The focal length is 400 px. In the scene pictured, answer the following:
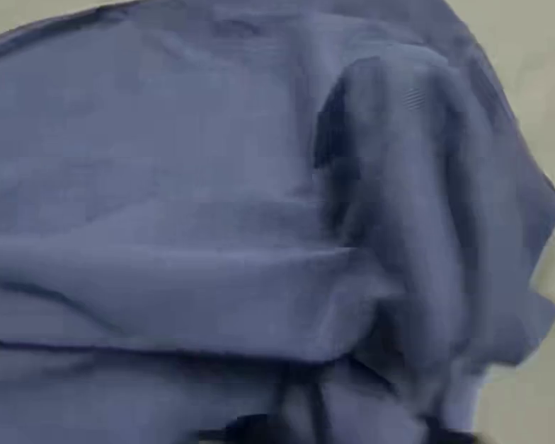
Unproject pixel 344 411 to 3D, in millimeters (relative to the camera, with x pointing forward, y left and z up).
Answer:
(88, -15, -45)

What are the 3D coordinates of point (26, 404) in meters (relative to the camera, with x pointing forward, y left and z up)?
(0.111, 0.087, -0.059)

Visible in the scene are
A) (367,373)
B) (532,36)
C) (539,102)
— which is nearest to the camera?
(367,373)

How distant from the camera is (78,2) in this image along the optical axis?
38.7 centimetres

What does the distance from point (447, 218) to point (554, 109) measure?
0.147m

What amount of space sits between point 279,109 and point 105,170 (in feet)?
0.278

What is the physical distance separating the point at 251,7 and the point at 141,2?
0.103 m

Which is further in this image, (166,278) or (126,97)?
(126,97)

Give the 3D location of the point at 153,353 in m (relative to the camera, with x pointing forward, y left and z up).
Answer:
(0.121, 0.040, -0.041)

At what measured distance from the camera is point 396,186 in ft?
0.366

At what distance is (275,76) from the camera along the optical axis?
200 millimetres

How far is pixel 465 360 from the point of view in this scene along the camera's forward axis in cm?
10.4

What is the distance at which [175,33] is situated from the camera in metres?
0.246

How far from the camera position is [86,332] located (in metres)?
0.125

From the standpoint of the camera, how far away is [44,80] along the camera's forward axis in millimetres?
238

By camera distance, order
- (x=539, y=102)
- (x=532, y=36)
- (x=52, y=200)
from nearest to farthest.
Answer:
(x=52, y=200)
(x=539, y=102)
(x=532, y=36)

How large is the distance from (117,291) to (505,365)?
12.8cm

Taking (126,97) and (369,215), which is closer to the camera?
(369,215)

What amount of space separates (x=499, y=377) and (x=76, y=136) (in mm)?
217

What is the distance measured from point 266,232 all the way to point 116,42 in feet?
0.662

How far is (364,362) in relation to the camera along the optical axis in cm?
9.7

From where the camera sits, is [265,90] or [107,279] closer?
[107,279]

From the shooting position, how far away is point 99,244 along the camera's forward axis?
14.1 cm
